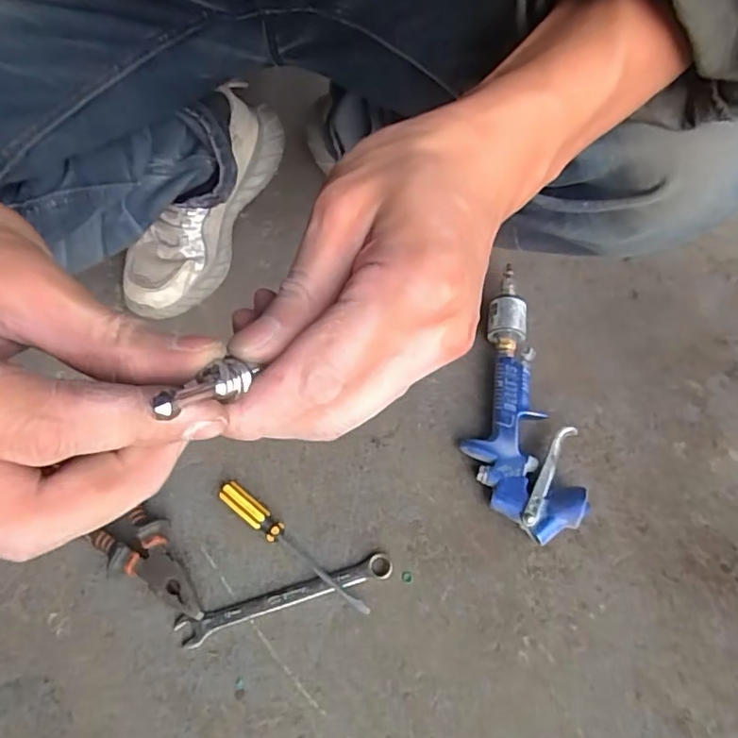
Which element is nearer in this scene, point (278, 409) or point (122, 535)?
point (278, 409)

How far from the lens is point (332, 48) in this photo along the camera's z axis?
1.437ft

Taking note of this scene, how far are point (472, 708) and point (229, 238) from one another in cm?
52.1

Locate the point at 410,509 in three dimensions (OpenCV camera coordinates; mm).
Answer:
(38, 128, 532)

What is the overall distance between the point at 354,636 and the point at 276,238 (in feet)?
1.454

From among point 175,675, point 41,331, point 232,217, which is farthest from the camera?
point 232,217

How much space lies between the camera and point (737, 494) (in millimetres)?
532

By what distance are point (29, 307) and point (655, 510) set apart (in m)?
0.534

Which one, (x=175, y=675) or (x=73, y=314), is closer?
(x=73, y=314)

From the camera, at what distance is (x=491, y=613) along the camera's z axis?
489 mm

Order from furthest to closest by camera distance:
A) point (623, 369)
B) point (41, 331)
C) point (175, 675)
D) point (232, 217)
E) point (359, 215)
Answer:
point (232, 217), point (623, 369), point (175, 675), point (359, 215), point (41, 331)

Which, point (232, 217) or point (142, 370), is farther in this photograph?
point (232, 217)

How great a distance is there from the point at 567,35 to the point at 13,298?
8.24 inches

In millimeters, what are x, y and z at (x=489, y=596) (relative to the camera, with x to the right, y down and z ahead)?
(102, 194, 495)

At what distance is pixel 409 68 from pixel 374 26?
0.140 feet

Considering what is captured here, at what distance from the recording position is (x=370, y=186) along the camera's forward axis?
17.9 centimetres

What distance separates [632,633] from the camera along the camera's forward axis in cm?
48.0

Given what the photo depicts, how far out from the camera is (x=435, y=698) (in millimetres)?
460

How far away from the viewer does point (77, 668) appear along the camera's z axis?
18.45 inches

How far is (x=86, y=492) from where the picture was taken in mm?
148

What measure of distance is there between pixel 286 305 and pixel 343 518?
379mm

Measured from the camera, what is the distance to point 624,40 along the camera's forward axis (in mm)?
210

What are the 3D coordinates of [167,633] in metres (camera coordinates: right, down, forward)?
(-0.167, 0.219, 0.481)
